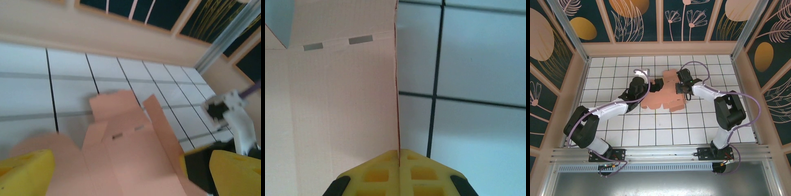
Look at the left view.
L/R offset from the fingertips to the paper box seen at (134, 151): 0.007 m to the right
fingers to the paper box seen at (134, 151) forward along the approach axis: 0.142 m
